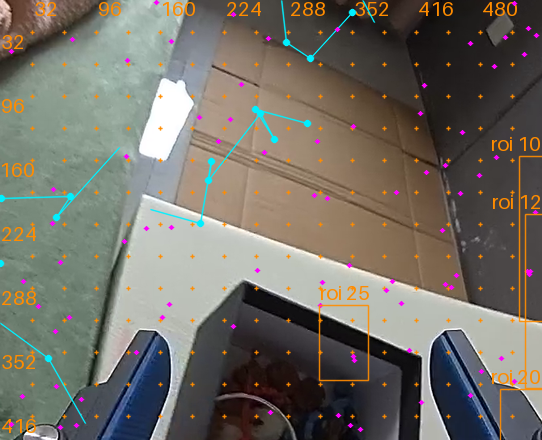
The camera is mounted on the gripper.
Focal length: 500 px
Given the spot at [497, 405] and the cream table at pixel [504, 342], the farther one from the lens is the cream table at pixel [504, 342].
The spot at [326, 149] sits 113.9 cm from the camera.
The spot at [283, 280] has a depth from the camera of 30.1 cm.
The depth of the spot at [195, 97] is 103.4 cm.
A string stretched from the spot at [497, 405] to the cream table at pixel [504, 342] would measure 31.9 cm.
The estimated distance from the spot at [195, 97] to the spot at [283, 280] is 80.9 cm.
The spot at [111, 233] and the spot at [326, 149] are 91.3 cm apart.
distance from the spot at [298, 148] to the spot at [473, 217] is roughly 45.5 cm
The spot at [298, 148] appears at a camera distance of 109.5 cm.
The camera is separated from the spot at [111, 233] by 26.8 cm.
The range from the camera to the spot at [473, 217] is 113.8 cm.
